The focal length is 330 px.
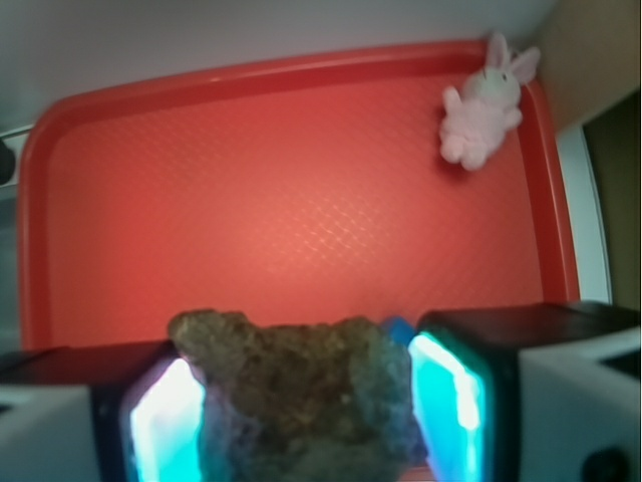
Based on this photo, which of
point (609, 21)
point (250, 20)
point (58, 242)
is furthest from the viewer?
point (58, 242)

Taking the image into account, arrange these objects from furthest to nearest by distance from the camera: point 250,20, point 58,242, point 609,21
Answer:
point 58,242 > point 250,20 > point 609,21

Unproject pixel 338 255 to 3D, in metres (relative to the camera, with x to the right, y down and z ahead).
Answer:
(0.024, 0.007, 0.240)

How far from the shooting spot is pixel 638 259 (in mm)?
213

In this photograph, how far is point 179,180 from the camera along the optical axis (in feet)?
0.834

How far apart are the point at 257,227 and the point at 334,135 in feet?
0.296

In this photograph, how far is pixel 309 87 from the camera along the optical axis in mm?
252

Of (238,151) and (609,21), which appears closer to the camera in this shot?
(609,21)

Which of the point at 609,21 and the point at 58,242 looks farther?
the point at 58,242

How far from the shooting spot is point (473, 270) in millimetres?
234

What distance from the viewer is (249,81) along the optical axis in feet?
0.823

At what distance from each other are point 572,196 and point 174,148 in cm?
30.9

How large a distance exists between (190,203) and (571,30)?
28.2 cm

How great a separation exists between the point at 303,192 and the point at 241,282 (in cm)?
8.1

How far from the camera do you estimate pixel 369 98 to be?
0.249m

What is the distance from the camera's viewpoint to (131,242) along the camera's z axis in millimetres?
254

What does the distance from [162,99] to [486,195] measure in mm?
260

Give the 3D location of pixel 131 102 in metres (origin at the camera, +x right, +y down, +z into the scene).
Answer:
(-0.140, -0.115, 0.259)

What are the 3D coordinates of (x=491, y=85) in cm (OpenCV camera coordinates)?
(12.4, -10.6, 21.0)

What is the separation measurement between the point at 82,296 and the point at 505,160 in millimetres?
342

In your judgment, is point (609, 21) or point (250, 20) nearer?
point (609, 21)

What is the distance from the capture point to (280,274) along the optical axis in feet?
0.796

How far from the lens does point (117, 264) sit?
25.4cm
